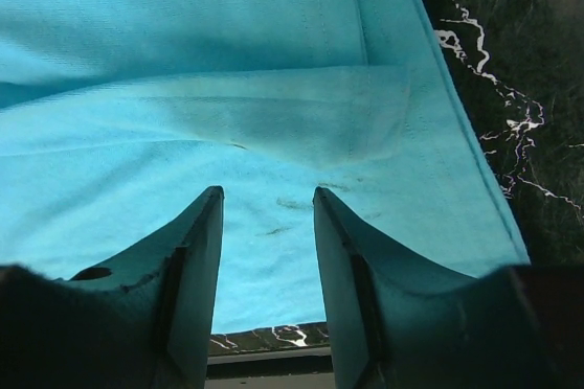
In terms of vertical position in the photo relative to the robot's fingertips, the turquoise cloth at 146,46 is further up.
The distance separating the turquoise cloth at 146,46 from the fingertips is 7 cm.
